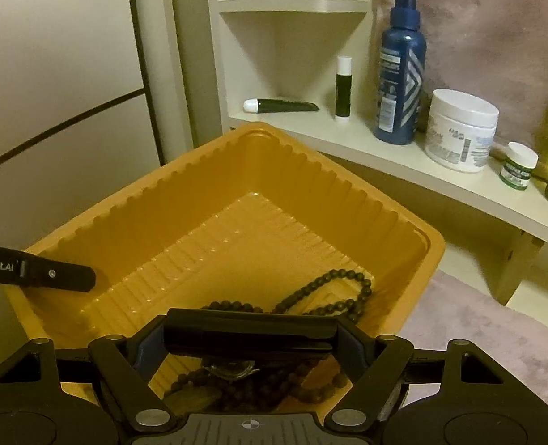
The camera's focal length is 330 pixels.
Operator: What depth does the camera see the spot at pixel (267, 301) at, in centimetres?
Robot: 26.6 cm
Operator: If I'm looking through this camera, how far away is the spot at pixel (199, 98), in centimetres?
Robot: 50.1 cm
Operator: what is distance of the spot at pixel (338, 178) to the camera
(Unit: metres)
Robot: 0.276 m
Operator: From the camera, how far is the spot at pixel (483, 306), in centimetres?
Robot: 26.1 cm
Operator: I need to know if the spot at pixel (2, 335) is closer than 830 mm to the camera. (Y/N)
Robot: Y
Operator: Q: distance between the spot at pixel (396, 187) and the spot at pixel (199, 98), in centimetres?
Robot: 32.9 cm
